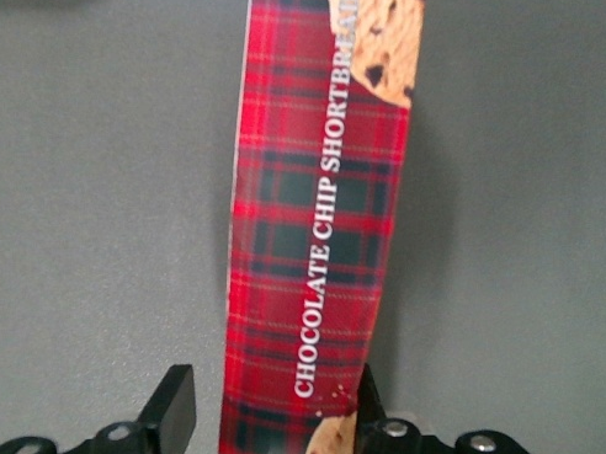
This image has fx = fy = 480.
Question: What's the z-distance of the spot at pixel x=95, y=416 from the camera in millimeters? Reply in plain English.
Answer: Approximately 201 mm.

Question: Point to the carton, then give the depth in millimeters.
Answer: x=271, y=400, 114 mm

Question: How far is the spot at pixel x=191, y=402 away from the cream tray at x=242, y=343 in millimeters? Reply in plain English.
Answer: I don't see any cream tray in this image.

